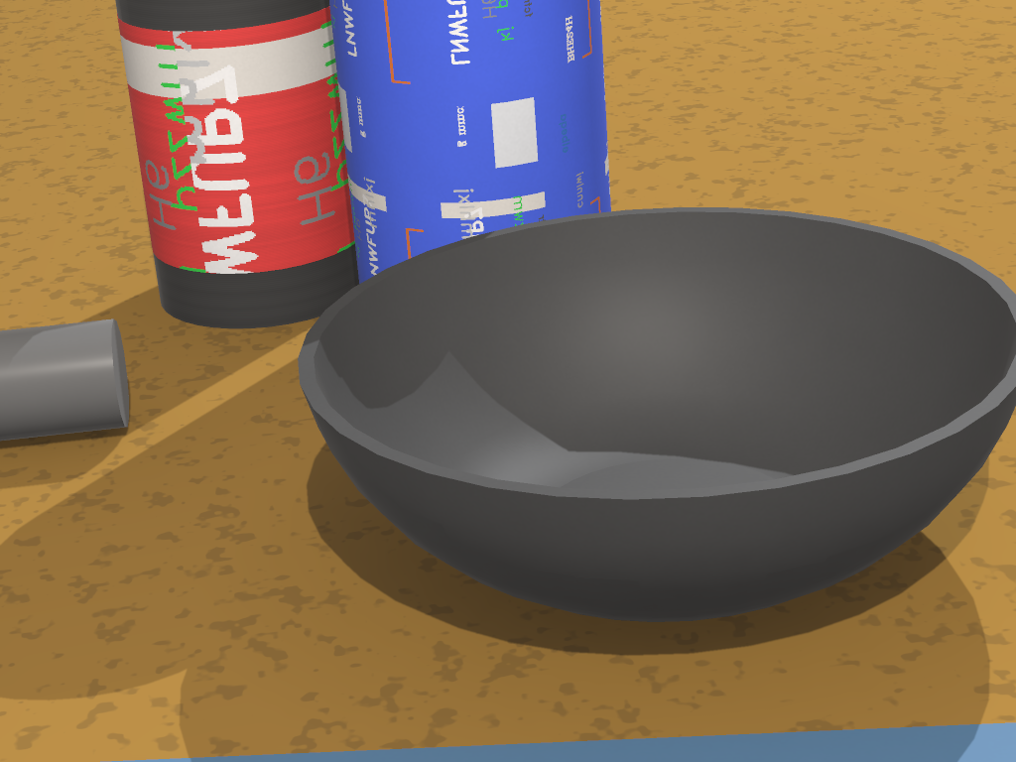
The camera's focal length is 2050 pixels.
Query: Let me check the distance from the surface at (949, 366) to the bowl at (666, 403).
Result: 6.4 cm
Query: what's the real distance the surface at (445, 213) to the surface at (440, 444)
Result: 7.3 cm
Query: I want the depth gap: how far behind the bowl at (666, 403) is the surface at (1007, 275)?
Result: 7.7 cm
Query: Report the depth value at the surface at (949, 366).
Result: 40.3 cm
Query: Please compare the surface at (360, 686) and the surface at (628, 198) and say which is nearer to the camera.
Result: The surface at (360, 686)
